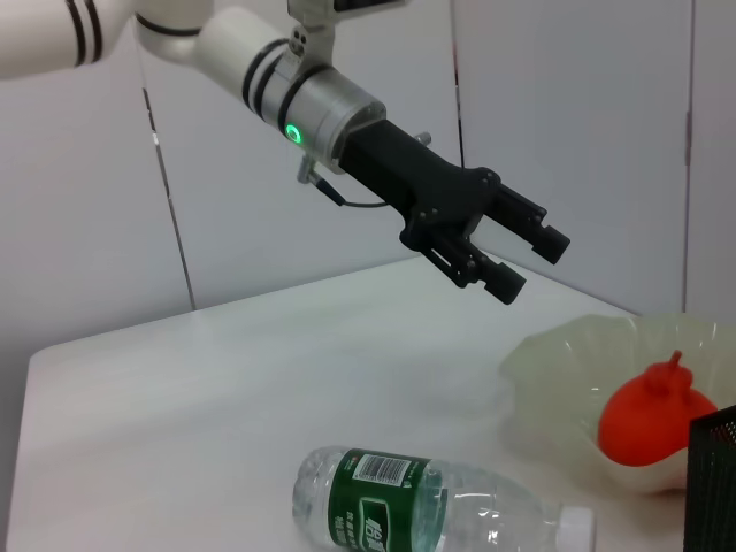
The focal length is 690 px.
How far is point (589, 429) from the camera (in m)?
0.54
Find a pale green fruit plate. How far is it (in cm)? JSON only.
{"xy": [552, 362], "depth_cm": 57.3}
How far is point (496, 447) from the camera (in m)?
0.54
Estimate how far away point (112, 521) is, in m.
0.51
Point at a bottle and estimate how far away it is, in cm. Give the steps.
Pixel: (426, 506)
Opposite edges: (293, 499), (537, 499)
Span in the image = 537 - 293 = 244 px
Physical span ~ 14.9 cm
Distance from the camera = focal length * physical span / span in the image = 690 * 14.9 / 244 = 42.1 cm
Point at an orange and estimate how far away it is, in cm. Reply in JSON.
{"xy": [656, 415], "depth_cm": 45.8}
